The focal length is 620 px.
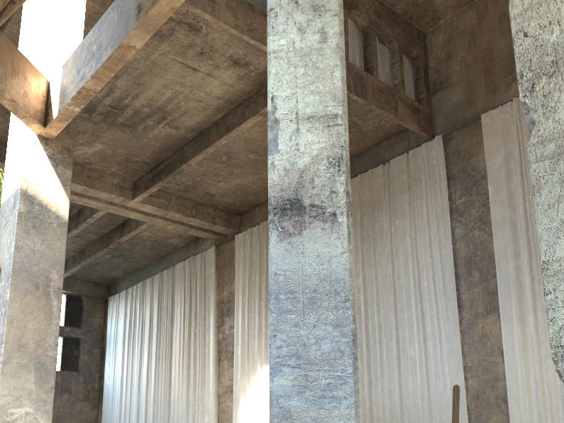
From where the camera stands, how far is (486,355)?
1172cm

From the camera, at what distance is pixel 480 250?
1251 cm

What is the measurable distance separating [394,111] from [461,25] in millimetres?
2781

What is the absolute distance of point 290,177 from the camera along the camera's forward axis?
8.23 feet

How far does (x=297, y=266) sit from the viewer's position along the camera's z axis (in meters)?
2.36

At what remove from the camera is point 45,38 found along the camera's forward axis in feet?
28.3

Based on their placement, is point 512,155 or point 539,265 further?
point 512,155

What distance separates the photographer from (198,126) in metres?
14.9

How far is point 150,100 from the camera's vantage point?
550 inches

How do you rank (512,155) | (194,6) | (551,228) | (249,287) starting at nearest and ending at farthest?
(551,228)
(194,6)
(512,155)
(249,287)

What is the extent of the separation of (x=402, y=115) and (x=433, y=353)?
510cm

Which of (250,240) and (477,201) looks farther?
(250,240)

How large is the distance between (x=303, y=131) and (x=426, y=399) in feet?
35.8

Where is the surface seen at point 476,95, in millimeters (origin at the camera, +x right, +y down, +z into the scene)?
(4152, -2443, 13718)

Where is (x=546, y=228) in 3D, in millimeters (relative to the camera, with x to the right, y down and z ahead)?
(1010, 65, 2367)

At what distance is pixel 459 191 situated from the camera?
13348 mm

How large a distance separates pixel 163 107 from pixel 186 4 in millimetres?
3949

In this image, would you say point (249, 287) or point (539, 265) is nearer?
point (539, 265)

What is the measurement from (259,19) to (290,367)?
1016cm

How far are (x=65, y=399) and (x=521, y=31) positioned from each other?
79.3ft

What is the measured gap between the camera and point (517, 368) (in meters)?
11.0

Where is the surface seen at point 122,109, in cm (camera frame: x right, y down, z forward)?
(-349, -218, 1429)

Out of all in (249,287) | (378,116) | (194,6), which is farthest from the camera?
(249,287)
